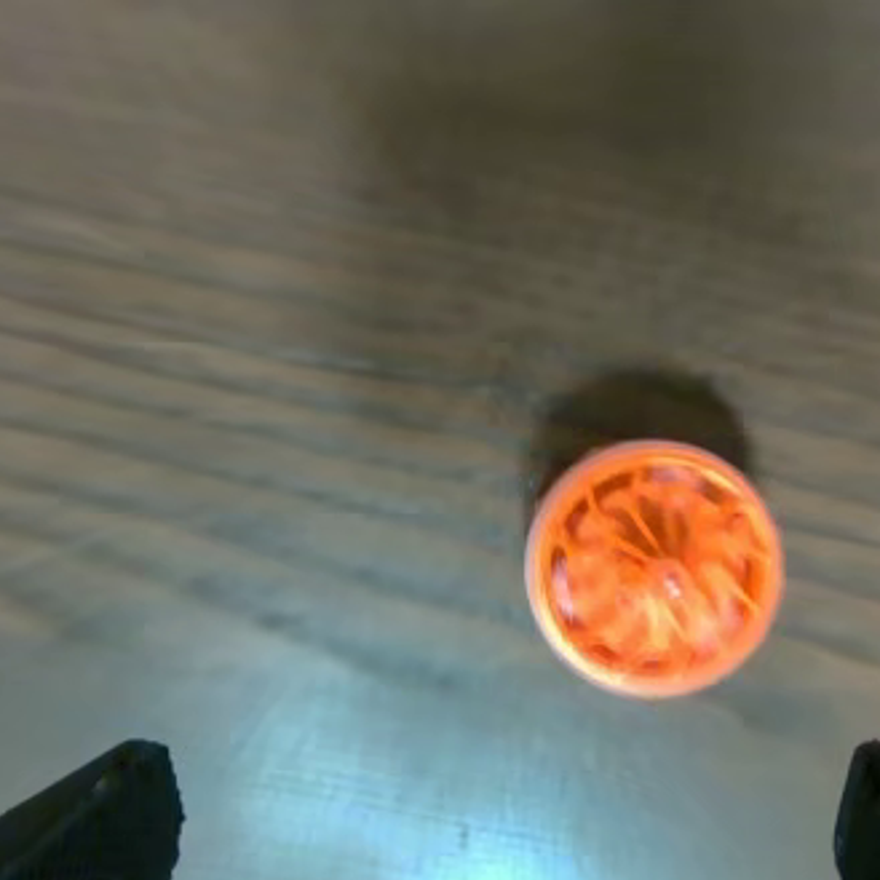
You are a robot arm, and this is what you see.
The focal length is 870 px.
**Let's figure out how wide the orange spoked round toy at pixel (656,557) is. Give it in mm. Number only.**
51

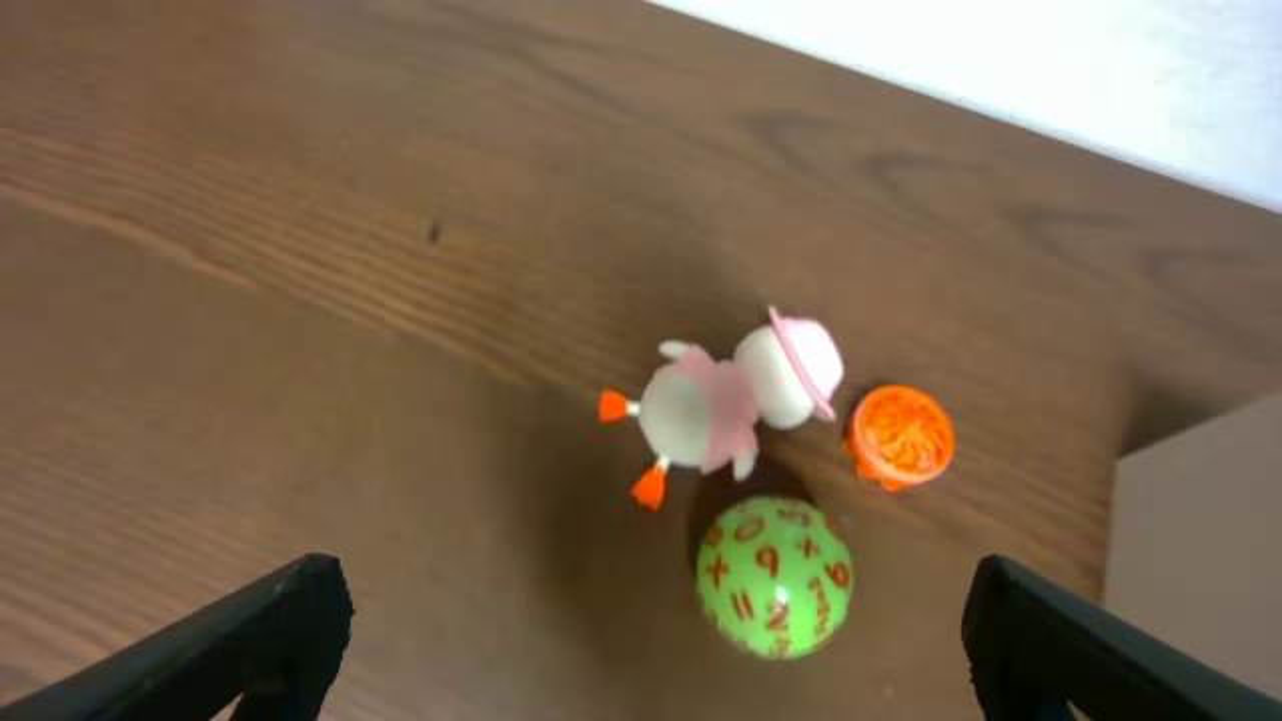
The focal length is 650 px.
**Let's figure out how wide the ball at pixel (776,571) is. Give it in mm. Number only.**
62

